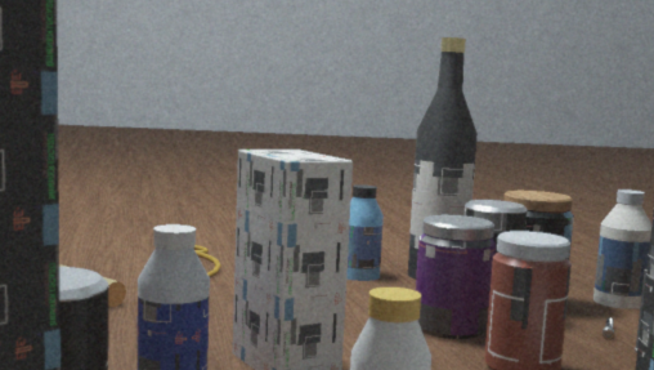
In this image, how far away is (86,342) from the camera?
44.7 centimetres

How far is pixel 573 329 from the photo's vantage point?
2.710ft

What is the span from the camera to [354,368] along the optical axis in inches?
18.28

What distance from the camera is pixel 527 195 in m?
0.897

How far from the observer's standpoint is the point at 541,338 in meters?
0.660

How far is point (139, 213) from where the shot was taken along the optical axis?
1412 millimetres

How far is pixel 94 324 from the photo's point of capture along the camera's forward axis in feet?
1.479

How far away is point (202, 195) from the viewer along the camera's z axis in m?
1.661
